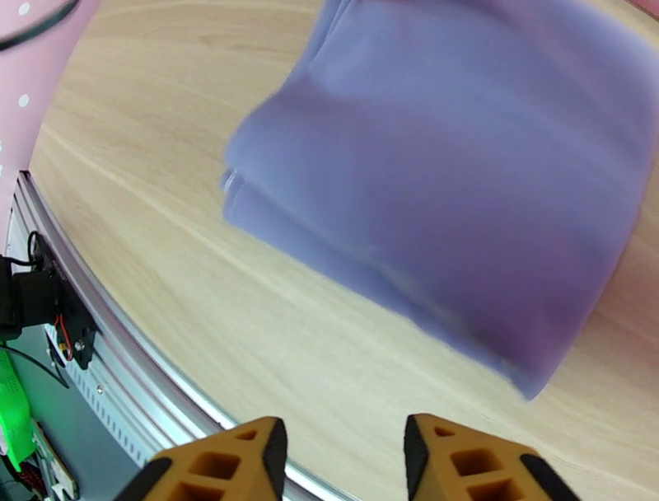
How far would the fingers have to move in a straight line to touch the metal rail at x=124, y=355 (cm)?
Around 26.4 cm.
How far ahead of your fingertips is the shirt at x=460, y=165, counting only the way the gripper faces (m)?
Around 0.115 m.
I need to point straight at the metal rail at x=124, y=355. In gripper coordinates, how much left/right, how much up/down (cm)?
Left: 19.8 cm and down: 11.2 cm.
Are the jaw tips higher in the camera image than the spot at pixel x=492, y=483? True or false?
True.
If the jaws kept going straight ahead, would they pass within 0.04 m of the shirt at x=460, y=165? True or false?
False.
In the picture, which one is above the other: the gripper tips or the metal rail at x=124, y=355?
The metal rail at x=124, y=355.
